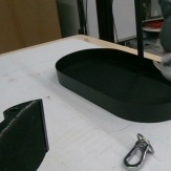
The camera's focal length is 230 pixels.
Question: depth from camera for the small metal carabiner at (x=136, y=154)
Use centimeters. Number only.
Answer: 26.4

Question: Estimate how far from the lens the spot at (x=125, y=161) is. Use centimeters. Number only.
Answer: 25.1

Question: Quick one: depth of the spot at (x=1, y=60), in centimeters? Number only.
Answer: 63.4

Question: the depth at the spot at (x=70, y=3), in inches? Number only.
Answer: 90.4

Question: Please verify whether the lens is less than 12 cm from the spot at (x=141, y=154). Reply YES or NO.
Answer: NO

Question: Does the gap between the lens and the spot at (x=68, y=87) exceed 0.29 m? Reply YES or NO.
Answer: YES

